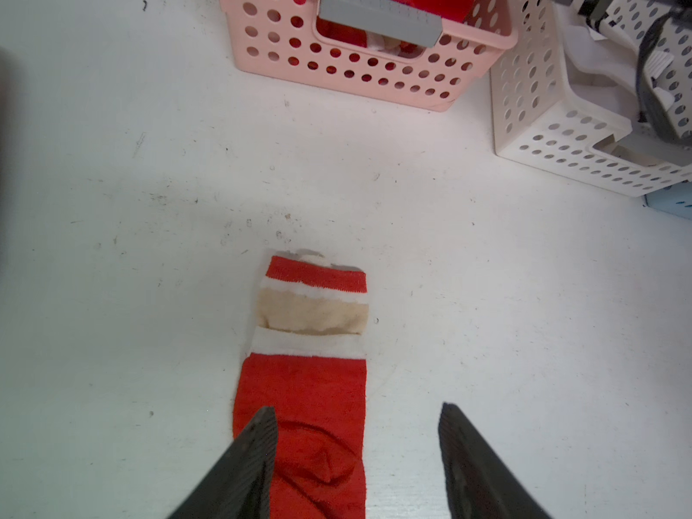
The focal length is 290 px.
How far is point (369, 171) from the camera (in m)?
0.246
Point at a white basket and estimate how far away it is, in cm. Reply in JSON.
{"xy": [548, 125], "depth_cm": 24.1}
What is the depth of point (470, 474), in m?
0.072
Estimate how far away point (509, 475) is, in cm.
6.6
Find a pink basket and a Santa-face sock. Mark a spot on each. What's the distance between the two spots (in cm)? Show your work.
Pink basket: at (280, 47), depth: about 21.0 cm
Santa-face sock: at (303, 370), depth: about 18.8 cm
Offset in the image plane: about 21.1 cm
Depth offset = 21.0 - 18.8 = 2.2 cm
Distance = sqrt(offset in the image plane^2 + depth offset^2) = sqrt(21.1^2 + 2.2^2) = 21.2 cm
